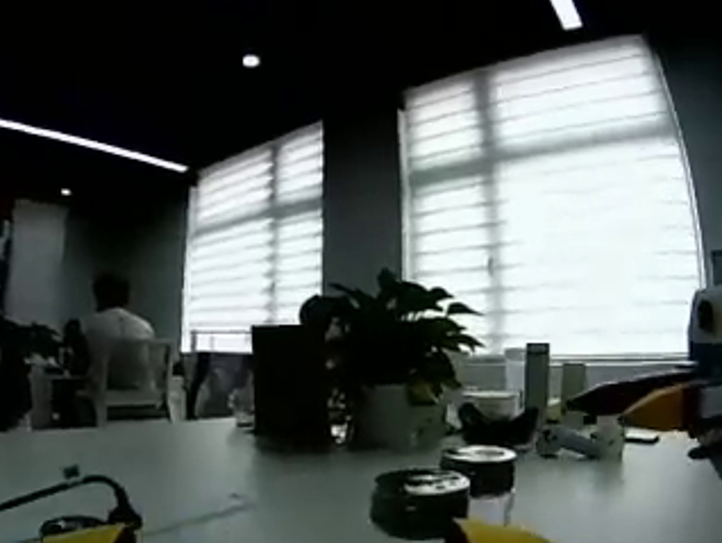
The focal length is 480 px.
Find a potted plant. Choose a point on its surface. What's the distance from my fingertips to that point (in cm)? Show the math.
Where the fingertips would meet: at (284, 503), depth ≈ 12.4 cm
Potted plant: at (398, 335), depth ≈ 96.4 cm
Ahead = object depth − fingertip depth = 96.4 − 12.4 = 84.0 cm
Right of the fingertips ≈ 21.7 cm
Down from the fingertips ≈ -1.8 cm
Total distance = √(ahead² + right² + down²) = √(84.0² + 21.7² + (-1.8)²) = 86.8 cm
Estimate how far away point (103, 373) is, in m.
2.52
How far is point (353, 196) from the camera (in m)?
3.12
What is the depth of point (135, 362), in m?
2.60
